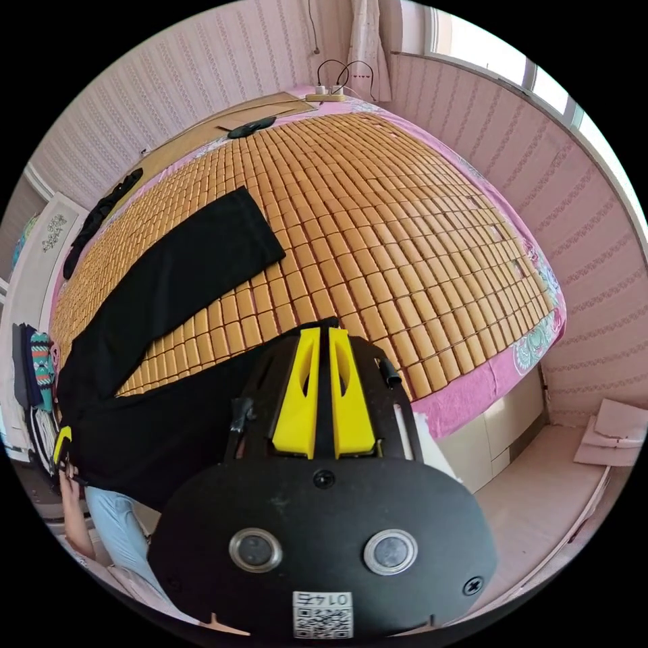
Operator: In the actual world, point column 463, row 410 is how far from point column 257, row 350?
Robot: Straight line: 30 centimeters.
Operator: point column 463, row 410 further from lens than point column 457, row 292
(Y/N)
Robot: N
Operator: Estimate how far from the lens point column 257, row 350 is.
Robot: 24 centimeters or so.
Operator: Okay, point column 418, row 289 versus point column 227, row 218: which one's closer to the camera?
Robot: Point column 418, row 289, it seems.
Operator: what depth is point column 227, row 333 at
Robot: 25 centimeters, roughly.
